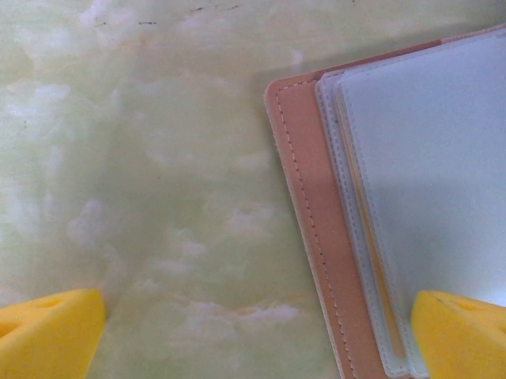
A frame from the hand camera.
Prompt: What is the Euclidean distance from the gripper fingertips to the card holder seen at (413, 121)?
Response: roughly 6.8cm

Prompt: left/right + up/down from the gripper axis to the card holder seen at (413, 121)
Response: right by 4.6cm, up by 4.5cm

